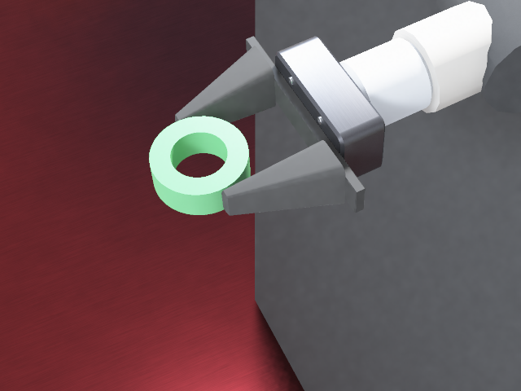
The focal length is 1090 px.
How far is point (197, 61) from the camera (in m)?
2.16
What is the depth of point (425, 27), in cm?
63.2
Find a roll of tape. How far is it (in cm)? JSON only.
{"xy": [192, 142], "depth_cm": 62.0}
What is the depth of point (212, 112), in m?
0.63
